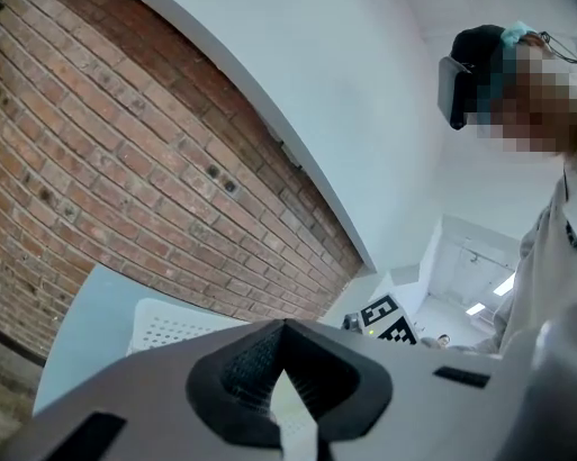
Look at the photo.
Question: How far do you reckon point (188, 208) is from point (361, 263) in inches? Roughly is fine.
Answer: around 46 inches

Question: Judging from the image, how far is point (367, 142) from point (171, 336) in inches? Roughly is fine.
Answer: around 34 inches

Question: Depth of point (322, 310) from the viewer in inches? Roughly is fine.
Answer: around 44 inches

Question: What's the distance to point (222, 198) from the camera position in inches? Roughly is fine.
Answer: around 21 inches

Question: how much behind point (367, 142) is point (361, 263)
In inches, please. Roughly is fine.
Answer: around 22 inches

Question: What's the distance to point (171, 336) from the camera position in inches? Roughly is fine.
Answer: around 9 inches

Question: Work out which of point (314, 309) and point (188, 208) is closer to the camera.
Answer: point (188, 208)

